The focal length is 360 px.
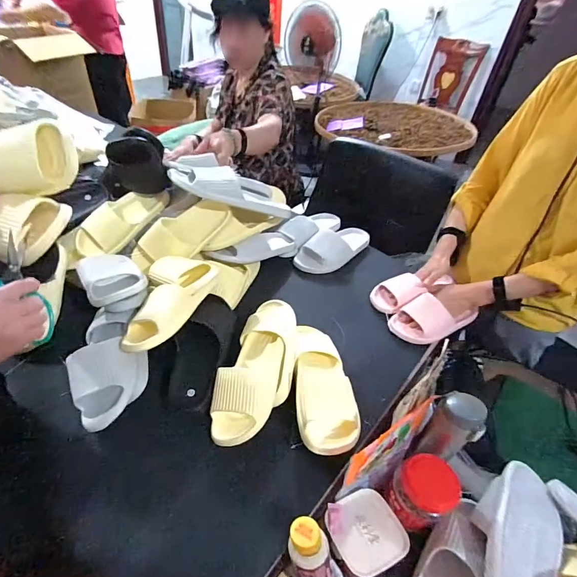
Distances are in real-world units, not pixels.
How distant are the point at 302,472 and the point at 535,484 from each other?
15.22 inches

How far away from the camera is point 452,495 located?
1.869 feet

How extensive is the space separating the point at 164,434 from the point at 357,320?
1.625 feet

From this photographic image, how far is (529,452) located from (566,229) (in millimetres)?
470

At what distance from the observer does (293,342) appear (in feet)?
2.322

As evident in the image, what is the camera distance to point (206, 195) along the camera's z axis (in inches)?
31.20

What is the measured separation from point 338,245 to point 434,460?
603 millimetres

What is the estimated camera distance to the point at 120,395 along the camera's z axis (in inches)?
22.44

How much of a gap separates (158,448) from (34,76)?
234.0 centimetres

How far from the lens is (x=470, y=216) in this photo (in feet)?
3.061

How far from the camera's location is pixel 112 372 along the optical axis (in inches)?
23.01

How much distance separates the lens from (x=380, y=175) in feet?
4.261

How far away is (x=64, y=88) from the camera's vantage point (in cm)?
220.1

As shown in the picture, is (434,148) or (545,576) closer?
(545,576)

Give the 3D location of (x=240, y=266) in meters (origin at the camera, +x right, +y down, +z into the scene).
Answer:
(-0.122, -0.052, 0.887)

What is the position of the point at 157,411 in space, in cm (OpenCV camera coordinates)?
(-23.8, 22.5, 62.3)

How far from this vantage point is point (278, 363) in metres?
0.665

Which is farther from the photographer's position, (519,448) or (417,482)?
(519,448)

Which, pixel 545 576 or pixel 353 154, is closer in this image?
pixel 545 576

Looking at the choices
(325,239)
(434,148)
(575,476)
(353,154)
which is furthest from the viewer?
(434,148)

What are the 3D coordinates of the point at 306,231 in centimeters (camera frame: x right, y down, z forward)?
(4.7, -16.0, 103.7)

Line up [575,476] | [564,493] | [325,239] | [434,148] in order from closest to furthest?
[564,493] → [575,476] → [325,239] → [434,148]

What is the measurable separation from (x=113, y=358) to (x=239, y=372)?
8.70 inches
